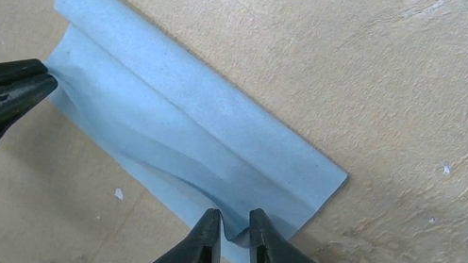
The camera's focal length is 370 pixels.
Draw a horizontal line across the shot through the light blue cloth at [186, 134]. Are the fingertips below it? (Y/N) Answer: Y.
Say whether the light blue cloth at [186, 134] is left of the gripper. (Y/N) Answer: Y
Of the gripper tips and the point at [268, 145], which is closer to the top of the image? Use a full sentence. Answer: The point at [268, 145] is nearer the top of the image than the gripper tips.
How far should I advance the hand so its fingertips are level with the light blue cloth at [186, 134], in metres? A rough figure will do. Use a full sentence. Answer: Looking down the gripper's axis, the fingertips are behind the light blue cloth at [186, 134] by 0.03 metres.
